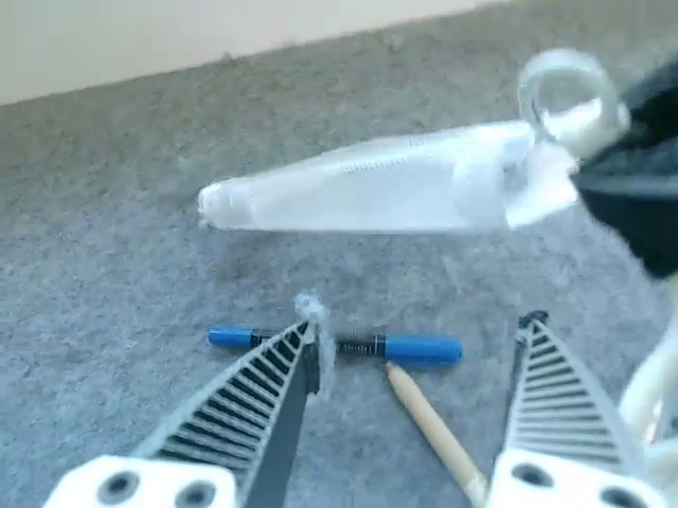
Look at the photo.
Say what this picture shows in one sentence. A gripper with two ridged fingers is over a grey surface with a blue-ended marker, a wooden stick like a pencil, and a translucent whitish object with a ring at one end.
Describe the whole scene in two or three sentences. Two ridged gripper fingers reach in from the bottom of the view over a speckled grey surface. A marker with blue ends and a light wooden stick lie near the fingers, and a long translucent object with a ring at one end is above them. A dark object intrudes at the right edge, and a pale area runs along the top.
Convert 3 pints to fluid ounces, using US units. 3 US pints is 48 US fluid ounces.
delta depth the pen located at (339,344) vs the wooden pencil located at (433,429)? roughly 3.6 centimeters
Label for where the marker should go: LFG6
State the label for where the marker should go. LFG6
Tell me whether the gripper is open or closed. The gripper is open, with a clear gap between its two fingers.
